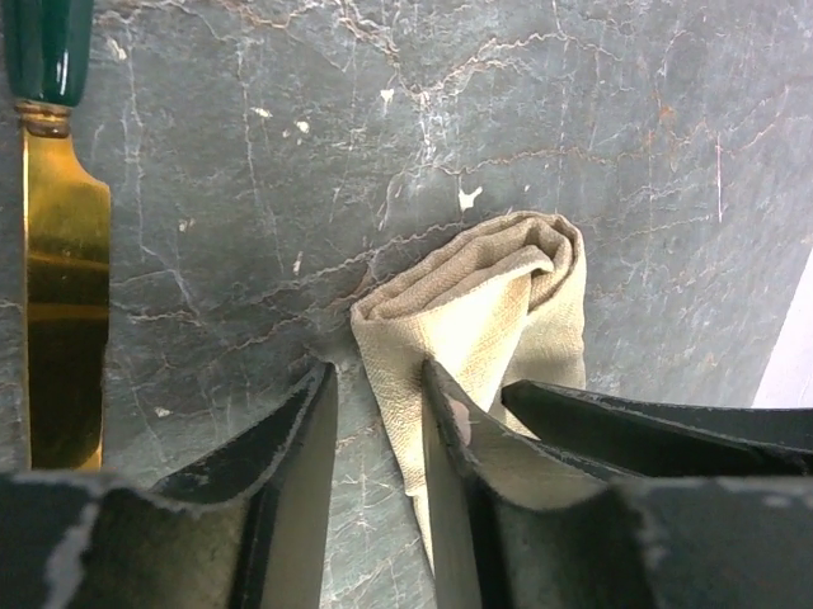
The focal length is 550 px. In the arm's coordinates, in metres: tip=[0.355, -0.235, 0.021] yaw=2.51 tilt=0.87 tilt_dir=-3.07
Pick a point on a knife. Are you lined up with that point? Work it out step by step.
Knife: pixel (47, 24)
Spot straight below the gripper: (368, 370)
Offset right in the picture ~ -0.064 m
Offset up in the picture ~ 0.081 m
Picture right, in the arm's axes = (cos(yaw), sin(yaw)) = (cos(2.51), sin(2.51)) = (-0.807, 0.590)
Picture up, in the arm's axes = (-sin(yaw), cos(yaw)) = (-0.590, -0.807)
Move = offset right * picture right + offset up * picture up = -0.064 * (-0.807, 0.590) + 0.081 * (-0.590, -0.807) = (0.004, -0.103) m
Target = tip + move = (0.355, -0.235) + (0.004, -0.103) = (0.359, -0.338) m
Length of the move = sqrt(0.004**2 + (-0.103)**2) = 0.103 m
Lined up (within 0.02 m)? 0.103 >= 0.02, so no
